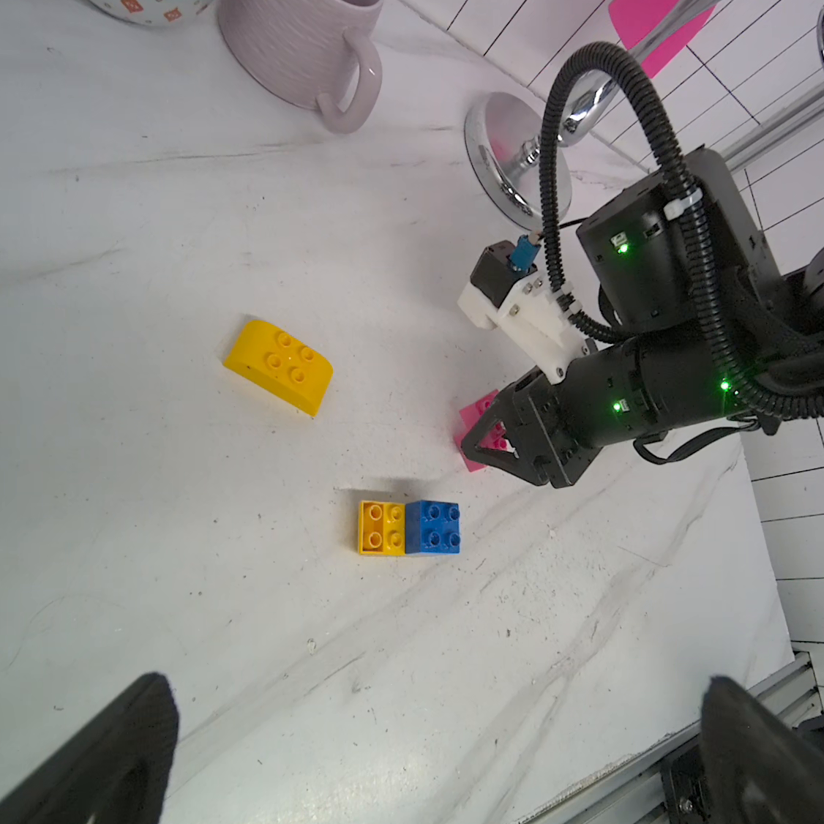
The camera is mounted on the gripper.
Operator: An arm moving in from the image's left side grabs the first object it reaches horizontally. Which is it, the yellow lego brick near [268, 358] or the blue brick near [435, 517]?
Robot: The yellow lego brick
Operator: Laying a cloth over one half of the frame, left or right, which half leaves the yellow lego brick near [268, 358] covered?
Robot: Left
